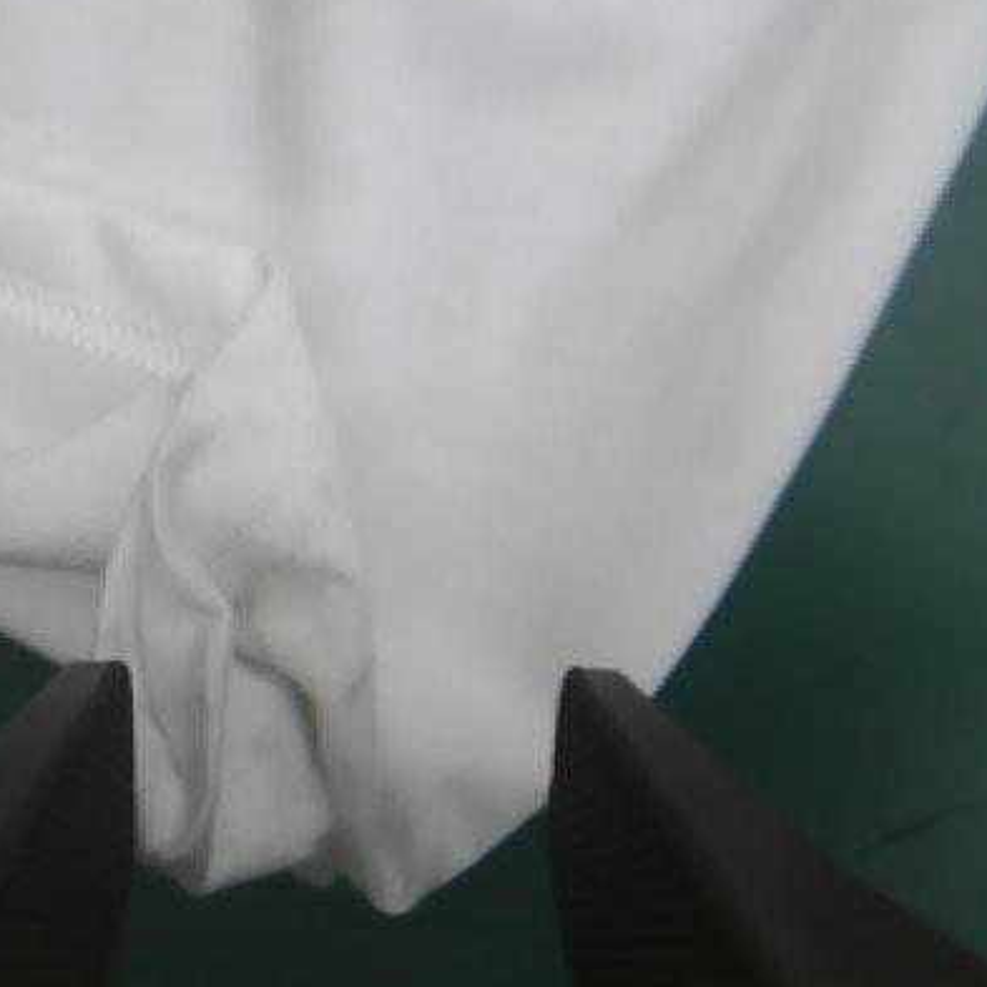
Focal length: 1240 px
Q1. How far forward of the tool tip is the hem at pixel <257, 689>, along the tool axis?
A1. I'd say 3.4 cm.

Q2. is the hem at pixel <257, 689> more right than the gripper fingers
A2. no

